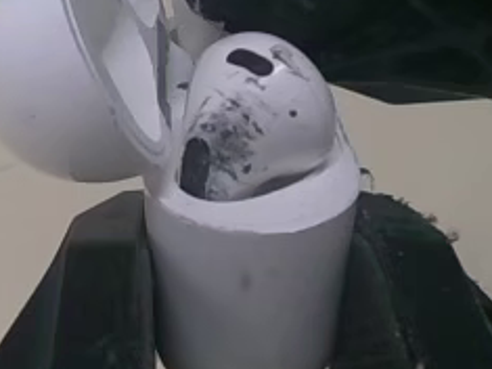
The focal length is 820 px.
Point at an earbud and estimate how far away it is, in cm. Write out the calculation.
Location: (260, 112)
Endpoints: (257, 34), (257, 196)
Size in pixels = 196 − 34 = 162 px
True size ≈ 1.5 cm
Depth = focal length × true size ÷ size in pixels = 820 × 1.5 ÷ 162 = 7.6 cm
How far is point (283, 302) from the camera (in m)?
0.07
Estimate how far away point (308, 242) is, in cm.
7.2
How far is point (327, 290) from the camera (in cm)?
7.7
